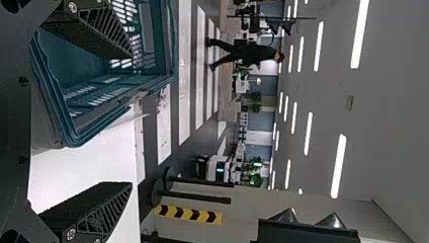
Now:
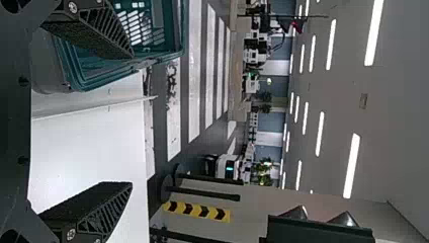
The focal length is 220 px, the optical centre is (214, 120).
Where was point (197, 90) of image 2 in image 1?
[187, 91]
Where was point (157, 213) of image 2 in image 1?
[148, 217]
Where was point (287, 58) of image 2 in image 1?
[276, 58]
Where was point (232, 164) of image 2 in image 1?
[222, 165]
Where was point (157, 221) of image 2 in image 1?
[148, 225]
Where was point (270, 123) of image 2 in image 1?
[260, 122]
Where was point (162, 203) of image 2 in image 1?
[153, 207]
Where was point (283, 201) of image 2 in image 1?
[273, 203]
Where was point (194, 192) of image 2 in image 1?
[185, 196]
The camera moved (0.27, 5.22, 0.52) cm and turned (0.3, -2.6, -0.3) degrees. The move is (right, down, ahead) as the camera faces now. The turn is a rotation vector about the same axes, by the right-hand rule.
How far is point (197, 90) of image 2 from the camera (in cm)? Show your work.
Same point in image 1: (187, 91)
Lens distortion: small
Corrected for the turn = (187, 91) rotated by (-0.3, 2.6, 0.3) degrees = (197, 92)
Parallax in y = 92 − 90 = 2 px, too small to triangulate
Depth by eye ≈ 356.6 cm
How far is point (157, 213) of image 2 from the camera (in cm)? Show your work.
Same point in image 1: (148, 217)
Lens distortion: small
Corrected for the turn = (148, 217) rotated by (-0.3, 2.6, 0.3) degrees = (158, 217)
Parallax in y = 217 − 213 = 4 px, too small to triangulate
Depth by eye ≈ 243.7 cm
